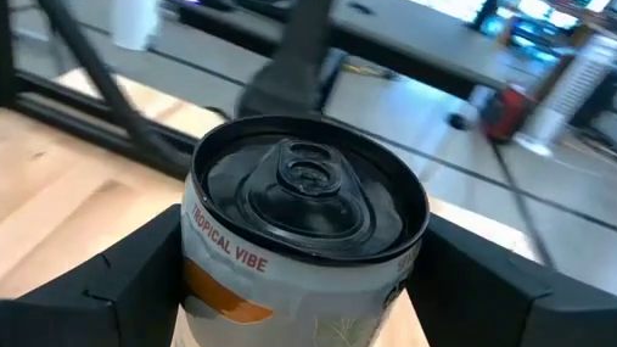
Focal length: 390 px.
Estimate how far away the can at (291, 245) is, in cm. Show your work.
Physical size ≈ 4.9 cm
Opposite edges: (183, 238), (416, 254)
Apparent size = sqrt((416 - 183)^2 + (254 - 238)^2) = 234 px
Depth = focal length * physical size / apparent size = 390 * 4.9 / 234 = 8.2 cm
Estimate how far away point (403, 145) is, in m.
2.565
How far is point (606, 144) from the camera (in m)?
3.444
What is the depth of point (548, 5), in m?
4.001
